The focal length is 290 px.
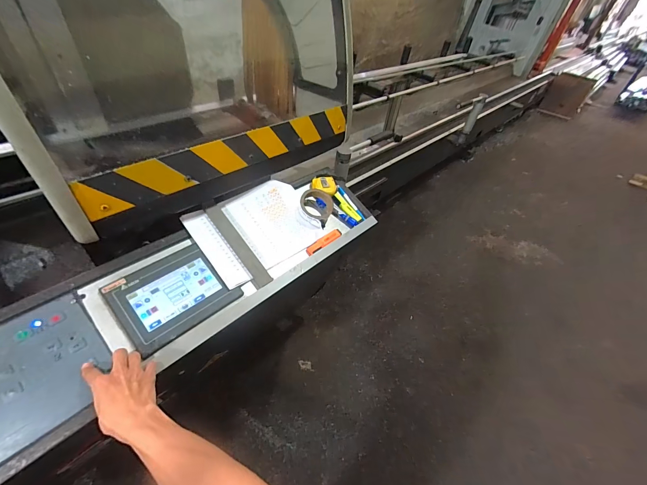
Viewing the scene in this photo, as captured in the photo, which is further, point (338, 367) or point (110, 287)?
point (338, 367)

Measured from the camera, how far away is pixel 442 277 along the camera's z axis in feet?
6.615

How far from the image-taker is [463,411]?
1381 millimetres

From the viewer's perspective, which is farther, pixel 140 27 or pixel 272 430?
pixel 272 430

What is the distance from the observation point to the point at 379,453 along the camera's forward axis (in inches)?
49.12

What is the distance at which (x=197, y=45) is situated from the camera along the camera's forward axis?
7.601 ft

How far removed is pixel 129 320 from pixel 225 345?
94.9cm

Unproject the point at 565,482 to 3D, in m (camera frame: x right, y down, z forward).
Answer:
(0.979, 0.972, 1.178)

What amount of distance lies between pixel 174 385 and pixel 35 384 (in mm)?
873

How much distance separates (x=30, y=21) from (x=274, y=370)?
4.772ft

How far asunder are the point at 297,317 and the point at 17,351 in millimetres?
1272

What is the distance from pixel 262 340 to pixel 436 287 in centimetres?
114.8

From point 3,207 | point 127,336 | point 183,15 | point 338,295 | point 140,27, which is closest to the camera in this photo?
point 127,336

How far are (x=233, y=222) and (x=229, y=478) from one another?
516 millimetres

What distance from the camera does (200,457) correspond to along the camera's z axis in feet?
1.083

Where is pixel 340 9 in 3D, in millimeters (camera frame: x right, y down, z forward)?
(41, -576, 718)

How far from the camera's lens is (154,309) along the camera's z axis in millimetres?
566

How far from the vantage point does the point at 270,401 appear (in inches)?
53.29

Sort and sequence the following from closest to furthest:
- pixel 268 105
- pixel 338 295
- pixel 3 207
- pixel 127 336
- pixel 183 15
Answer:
pixel 127 336, pixel 268 105, pixel 3 207, pixel 338 295, pixel 183 15

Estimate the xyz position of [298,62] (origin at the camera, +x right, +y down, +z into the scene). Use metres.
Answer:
(-0.078, -0.567, 0.919)

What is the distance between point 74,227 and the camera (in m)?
0.504

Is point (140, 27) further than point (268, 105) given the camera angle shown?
No

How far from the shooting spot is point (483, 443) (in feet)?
4.187
